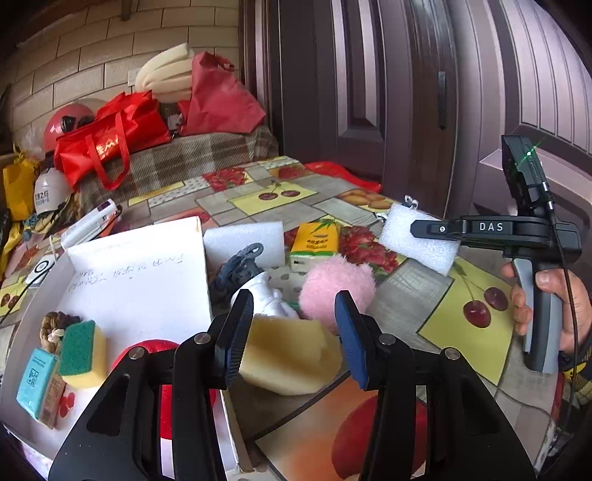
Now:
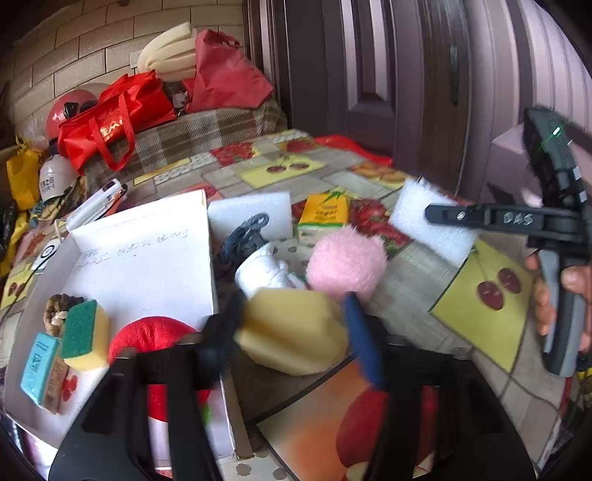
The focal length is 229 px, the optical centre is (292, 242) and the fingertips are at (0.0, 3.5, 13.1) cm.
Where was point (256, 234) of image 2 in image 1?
[250, 263]
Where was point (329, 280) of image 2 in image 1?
[321, 306]
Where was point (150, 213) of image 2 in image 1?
[145, 237]
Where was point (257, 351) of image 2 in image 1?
[255, 374]
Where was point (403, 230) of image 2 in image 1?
[392, 249]
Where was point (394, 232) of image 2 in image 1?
[382, 258]
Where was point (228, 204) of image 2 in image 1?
[223, 232]
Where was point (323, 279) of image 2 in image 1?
[315, 305]
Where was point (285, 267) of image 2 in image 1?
[278, 295]
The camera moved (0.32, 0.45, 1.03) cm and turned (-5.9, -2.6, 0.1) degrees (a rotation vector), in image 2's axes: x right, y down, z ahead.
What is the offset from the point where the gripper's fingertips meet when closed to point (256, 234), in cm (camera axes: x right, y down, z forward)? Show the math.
Same point in image 1: (250, 263)
Lens distortion: small
Without the rotation = (250, 263) rotated by (5.9, 2.6, -0.1) degrees = (261, 239)
Parallax in x = 261 - 256 = 5 px, too small to triangulate
Depth ≈ 19.7 cm
Right of the camera = (x - centre x) * depth / focal length = (256 - 292) * 19.7 / 229 = -3.1 cm
Down from the camera = (y - centre y) * depth / focal length = (234 - 242) * 19.7 / 229 = -0.7 cm
Offset = (right, down, depth) - fingertips = (-3.1, -0.7, 19.7) - (0.0, 3.5, 13.1) = (-3.1, -4.2, 6.6) cm
Between the fingers? no
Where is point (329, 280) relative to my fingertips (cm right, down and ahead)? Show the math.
Same point in image 1: (321, 306)
Lens distortion: small
Without the rotation = (321, 306) rotated by (5.9, 2.6, -0.1) degrees = (331, 281)
Parallax in x = 331 - 329 = 2 px, too small to triangulate
Depth ≈ 15.7 cm
Right of the camera = (x - centre x) * depth / focal length = (329 - 292) * 15.7 / 229 = 2.5 cm
Down from the camera = (y - centre y) * depth / focal length = (280 - 242) * 15.7 / 229 = 2.6 cm
Offset = (right, down, depth) - fingertips = (2.5, 2.6, 15.7) - (0.0, 3.5, 13.1) = (2.5, -0.9, 2.6) cm
Between the fingers? no
